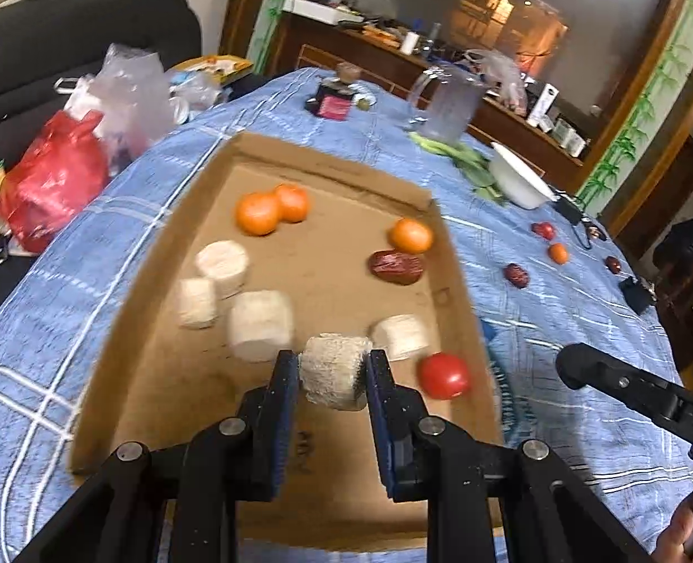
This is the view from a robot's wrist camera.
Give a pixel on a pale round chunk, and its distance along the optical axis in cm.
x=334, y=378, 11.9 centimetres

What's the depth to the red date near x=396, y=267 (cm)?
26.1 centimetres

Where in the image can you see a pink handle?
The camera can't see the pink handle from here.

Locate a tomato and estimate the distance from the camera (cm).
x=444, y=376, 20.1 centimetres

